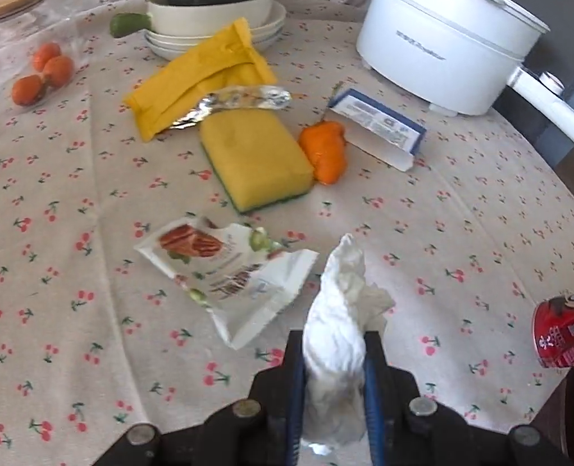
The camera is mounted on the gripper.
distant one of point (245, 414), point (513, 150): point (513, 150)
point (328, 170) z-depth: 252 mm
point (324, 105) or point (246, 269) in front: point (246, 269)
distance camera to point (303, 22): 458 mm
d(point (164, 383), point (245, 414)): 129 mm
